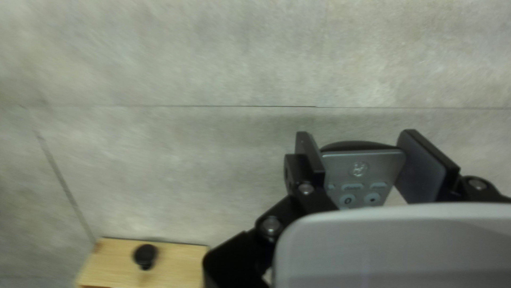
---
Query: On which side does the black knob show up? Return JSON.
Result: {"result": "left"}
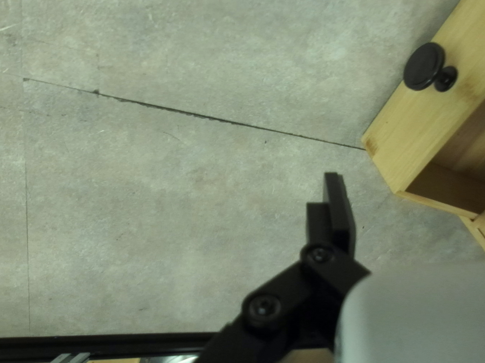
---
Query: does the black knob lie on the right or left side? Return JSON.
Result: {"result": "right"}
